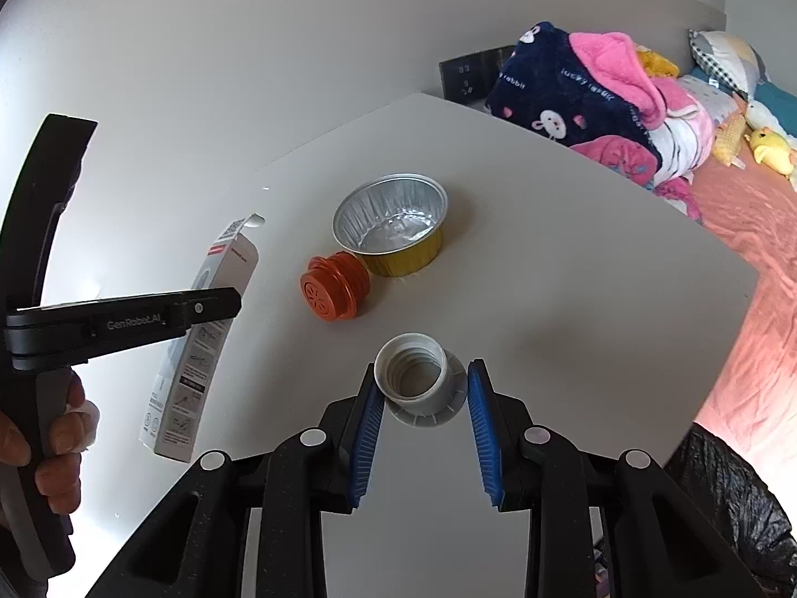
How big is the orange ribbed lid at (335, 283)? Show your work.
True span ≈ 4.0 cm
Edges: (329, 256), (343, 320)
Span in the image = √((343 − 329)² + (320 − 256)²) = 66 px
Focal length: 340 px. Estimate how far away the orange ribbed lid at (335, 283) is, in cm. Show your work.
Distance from the camera = focal length × true span / span in the image = 340 × 4.0 / 66 = 20.6 cm
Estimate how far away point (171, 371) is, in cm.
13.6
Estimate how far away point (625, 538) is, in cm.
4.4
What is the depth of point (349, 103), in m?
0.406
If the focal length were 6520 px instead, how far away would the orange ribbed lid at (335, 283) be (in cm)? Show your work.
Distance from the camera = focal length × true span / span in the image = 6520 × 4.0 / 66 = 395.2 cm
